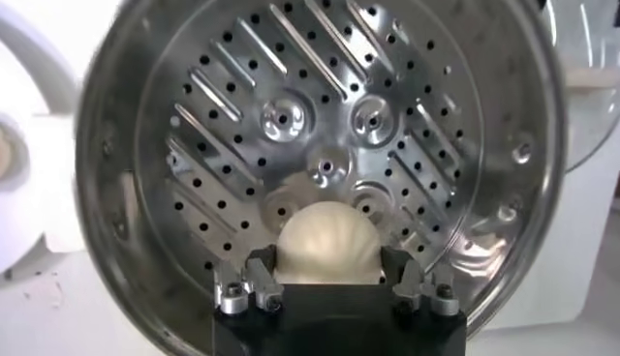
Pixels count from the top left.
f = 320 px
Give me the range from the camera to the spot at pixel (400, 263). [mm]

194 millimetres

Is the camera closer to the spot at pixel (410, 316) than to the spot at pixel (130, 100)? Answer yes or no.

yes

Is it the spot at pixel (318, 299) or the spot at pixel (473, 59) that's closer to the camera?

the spot at pixel (318, 299)

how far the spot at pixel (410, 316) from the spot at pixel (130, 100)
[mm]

195 millimetres

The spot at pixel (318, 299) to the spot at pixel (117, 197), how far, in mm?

138 millimetres

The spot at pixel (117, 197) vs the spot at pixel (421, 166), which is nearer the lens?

the spot at pixel (117, 197)

